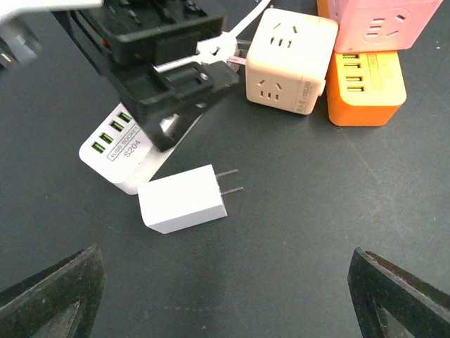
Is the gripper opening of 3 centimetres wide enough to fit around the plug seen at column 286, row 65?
no
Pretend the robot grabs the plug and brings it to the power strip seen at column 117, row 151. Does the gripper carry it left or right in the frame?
left
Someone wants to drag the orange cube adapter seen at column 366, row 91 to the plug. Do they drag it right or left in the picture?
left
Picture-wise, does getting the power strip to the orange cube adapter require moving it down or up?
up
